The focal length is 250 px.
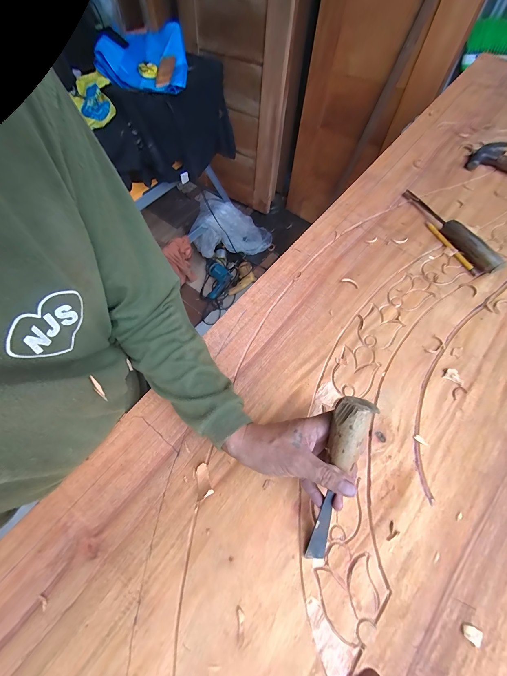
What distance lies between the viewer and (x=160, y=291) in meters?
0.350

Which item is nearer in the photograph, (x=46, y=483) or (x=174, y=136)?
(x=46, y=483)

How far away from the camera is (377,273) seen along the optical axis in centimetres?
48.3

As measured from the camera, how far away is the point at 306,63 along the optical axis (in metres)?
1.171

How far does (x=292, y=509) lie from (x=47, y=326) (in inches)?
13.78

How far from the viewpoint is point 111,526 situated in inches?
13.17

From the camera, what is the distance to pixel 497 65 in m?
0.767

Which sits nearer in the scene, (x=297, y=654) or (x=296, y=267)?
(x=297, y=654)

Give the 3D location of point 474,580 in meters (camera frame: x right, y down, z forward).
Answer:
(0.260, 0.286, 0.300)

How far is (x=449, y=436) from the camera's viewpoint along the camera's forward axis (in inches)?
14.42

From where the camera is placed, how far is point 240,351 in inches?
16.88

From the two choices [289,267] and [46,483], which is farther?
[289,267]

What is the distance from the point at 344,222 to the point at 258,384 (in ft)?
1.262

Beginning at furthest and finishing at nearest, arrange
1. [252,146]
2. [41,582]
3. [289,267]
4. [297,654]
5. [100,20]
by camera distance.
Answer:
[252,146]
[100,20]
[289,267]
[41,582]
[297,654]

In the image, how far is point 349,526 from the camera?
0.329 metres

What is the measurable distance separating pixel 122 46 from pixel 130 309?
3.881ft

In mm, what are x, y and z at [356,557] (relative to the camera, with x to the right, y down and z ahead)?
(127, 272, 315)

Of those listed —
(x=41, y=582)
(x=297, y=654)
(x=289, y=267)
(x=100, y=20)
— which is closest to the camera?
(x=297, y=654)

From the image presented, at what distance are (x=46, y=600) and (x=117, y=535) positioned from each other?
97mm

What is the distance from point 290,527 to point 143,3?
2.202 meters

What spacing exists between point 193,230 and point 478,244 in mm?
1276

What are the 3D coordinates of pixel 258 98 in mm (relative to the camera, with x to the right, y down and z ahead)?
(24, -1227, 1301)

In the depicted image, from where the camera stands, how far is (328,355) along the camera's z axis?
42.0 cm
